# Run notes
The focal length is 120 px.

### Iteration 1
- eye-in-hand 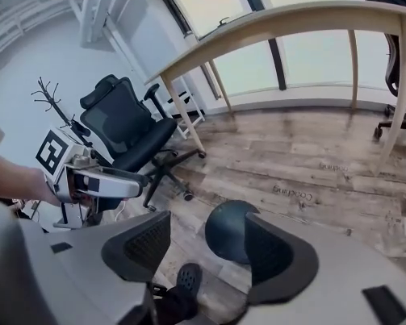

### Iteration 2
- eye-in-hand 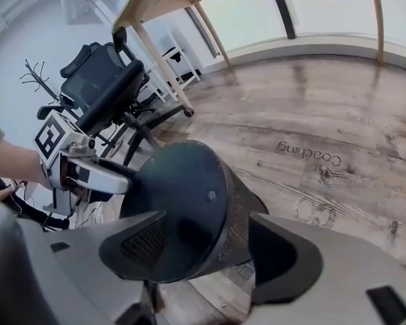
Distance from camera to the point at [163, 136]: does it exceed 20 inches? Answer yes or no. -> yes
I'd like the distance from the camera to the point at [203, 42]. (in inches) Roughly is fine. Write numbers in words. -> forty-three inches
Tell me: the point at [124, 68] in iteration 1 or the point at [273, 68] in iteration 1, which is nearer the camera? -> the point at [273, 68] in iteration 1
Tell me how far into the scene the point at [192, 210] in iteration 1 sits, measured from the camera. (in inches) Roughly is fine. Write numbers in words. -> thirty inches
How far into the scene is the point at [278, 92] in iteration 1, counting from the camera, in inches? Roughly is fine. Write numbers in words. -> forty-two inches
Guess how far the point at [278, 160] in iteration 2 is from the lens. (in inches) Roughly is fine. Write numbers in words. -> fourteen inches
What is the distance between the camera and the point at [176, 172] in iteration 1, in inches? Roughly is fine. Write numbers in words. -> forty-four inches
